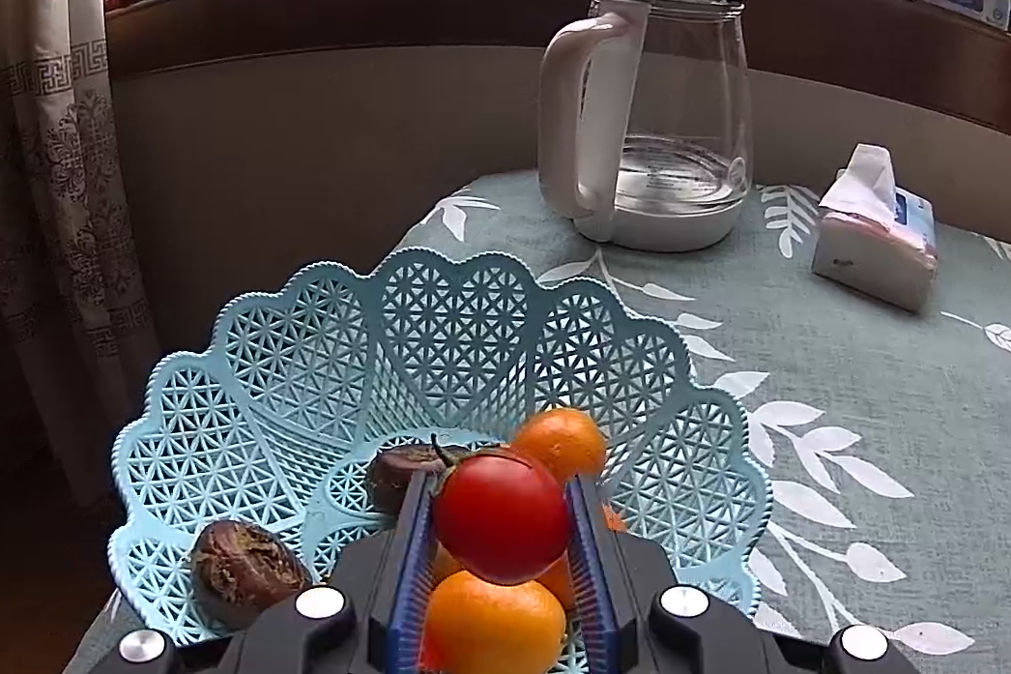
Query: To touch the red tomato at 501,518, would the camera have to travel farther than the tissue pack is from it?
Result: No
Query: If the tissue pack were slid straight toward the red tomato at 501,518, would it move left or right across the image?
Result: Left
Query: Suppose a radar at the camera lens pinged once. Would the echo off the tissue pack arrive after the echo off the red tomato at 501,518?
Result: Yes
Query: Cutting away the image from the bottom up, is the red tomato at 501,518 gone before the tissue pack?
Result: Yes
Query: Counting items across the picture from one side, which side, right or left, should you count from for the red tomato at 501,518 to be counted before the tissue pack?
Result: Left
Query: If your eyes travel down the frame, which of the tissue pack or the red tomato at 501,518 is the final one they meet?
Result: The red tomato
